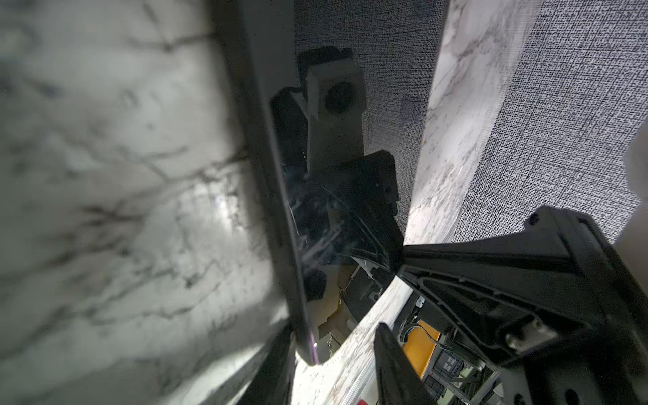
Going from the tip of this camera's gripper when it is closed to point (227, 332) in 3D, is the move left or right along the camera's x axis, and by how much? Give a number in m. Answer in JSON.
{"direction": "left", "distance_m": 0.031}

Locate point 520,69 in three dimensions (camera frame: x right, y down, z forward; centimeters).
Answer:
(38.3, -26.5, 46.2)

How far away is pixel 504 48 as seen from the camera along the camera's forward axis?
0.242 meters

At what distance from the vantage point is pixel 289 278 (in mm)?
77

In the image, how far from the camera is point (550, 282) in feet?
0.334

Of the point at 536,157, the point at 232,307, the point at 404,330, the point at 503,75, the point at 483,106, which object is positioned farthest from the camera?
the point at 536,157

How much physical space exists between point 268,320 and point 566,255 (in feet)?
0.456

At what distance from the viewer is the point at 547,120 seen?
1.524 feet

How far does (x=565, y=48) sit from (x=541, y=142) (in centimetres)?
16.0

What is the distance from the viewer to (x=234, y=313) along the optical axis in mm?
66

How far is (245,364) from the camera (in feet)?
0.263

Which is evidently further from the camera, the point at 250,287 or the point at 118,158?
the point at 250,287

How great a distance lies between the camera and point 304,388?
0.447 feet

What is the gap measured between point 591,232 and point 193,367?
190mm

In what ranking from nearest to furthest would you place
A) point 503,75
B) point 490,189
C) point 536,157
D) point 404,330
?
point 503,75 < point 404,330 < point 536,157 < point 490,189

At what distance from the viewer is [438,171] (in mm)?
211

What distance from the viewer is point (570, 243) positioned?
0.114m

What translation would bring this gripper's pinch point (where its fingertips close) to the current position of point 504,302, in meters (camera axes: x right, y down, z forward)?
(0.082, -0.009, 0.013)

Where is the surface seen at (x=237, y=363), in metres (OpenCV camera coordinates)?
(-0.032, 0.049, 0.076)

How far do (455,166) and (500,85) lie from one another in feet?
0.516

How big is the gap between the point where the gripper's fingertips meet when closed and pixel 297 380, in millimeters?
51

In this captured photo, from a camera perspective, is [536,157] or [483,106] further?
[536,157]

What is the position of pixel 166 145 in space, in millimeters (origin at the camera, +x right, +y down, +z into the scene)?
(-28, -10, 39)

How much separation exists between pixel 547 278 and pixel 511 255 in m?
0.016

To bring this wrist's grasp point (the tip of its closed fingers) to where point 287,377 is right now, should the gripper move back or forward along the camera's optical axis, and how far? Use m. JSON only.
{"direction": "back", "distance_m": 0.020}

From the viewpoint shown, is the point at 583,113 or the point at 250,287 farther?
the point at 583,113

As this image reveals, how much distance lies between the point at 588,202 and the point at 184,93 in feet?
2.303
